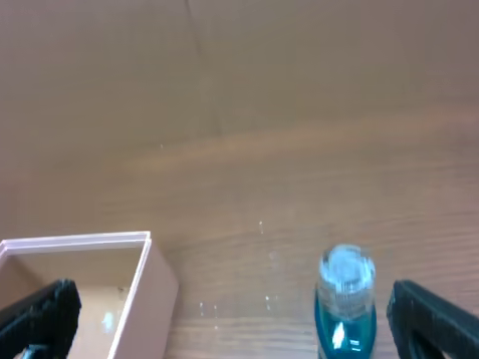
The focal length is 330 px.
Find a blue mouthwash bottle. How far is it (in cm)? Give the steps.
Position in the image: (344, 294)
Edges: (315, 302), (373, 302)
Size in pixels = 373 − 315 = 58 px
Real size ≈ 3.2 cm
Distance = focal length × real size / size in pixels = 330 × 3.2 / 58 = 18.2 cm
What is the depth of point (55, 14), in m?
0.50
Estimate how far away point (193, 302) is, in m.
0.38
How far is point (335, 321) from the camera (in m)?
0.19
